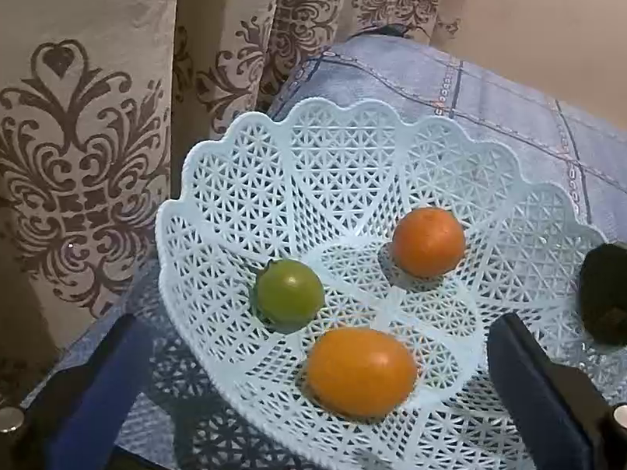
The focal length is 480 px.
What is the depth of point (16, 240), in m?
0.194
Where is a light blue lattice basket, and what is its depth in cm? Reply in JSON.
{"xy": [317, 186], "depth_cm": 27.1}
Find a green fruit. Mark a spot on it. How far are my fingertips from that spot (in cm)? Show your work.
Where the fingertips would meet: at (314, 318), depth ≈ 13.1 cm
Green fruit: at (287, 288), depth ≈ 20.2 cm
Forward = object depth − fingertip depth = 20.2 − 13.1 = 7.1 cm
Right of the fingertips ≈ -1.2 cm
Down from the fingertips ≈ 0.6 cm
Straight-line distance = √(forward² + right² + down²) = √(7.1² + (-1.2)² + 0.6²) = 7.2 cm
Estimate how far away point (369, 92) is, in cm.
39.1
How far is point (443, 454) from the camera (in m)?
0.160
